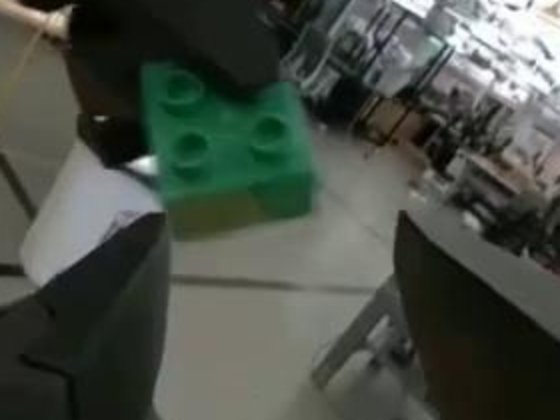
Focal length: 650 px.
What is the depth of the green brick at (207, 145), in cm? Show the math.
True size ~ 3.1 cm
Opposite edges: (153, 155), (307, 129)
Apparent size = sqrt((307 - 153)**2 + (155 - 129)**2) = 156 px
Distance from the camera = focal length * true size / apparent size = 650 * 3.1 / 156 = 12.9 cm
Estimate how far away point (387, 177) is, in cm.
564.8
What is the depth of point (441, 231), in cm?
9.3
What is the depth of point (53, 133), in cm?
342.4
